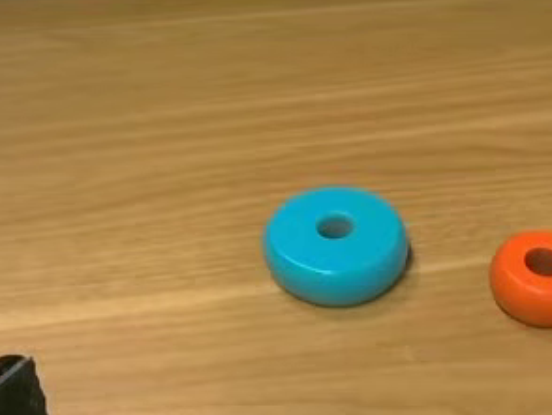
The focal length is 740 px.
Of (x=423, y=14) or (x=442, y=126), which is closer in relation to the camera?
(x=442, y=126)

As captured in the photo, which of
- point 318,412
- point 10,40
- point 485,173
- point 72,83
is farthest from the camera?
point 10,40

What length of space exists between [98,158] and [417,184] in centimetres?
16.8

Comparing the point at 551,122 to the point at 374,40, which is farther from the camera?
the point at 374,40

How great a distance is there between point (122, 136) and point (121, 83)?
0.202 ft

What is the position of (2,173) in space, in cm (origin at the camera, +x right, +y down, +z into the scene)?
(-13.8, -1.8, 39.8)

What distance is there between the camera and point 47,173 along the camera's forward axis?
395 millimetres

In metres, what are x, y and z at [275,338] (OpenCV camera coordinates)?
(0.001, 0.051, 0.296)

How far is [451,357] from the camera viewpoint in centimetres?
28.1

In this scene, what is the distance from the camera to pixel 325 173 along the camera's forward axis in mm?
379

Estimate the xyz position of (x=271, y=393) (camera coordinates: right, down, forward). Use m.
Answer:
(-0.001, 0.066, 0.276)

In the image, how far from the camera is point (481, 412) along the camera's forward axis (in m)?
0.261

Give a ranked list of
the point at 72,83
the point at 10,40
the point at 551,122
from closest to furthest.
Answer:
the point at 551,122, the point at 72,83, the point at 10,40

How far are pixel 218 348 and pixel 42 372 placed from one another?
64 mm

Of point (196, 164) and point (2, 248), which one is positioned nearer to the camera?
point (2, 248)

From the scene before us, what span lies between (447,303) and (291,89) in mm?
196

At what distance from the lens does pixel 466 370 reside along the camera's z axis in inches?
10.83

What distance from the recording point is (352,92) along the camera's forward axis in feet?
1.453

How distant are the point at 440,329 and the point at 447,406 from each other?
3.6 cm

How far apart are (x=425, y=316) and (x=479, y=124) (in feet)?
0.495

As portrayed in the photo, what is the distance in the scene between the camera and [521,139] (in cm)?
39.3

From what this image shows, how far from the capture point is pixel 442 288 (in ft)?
1.016

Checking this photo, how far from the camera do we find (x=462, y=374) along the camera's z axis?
274 millimetres
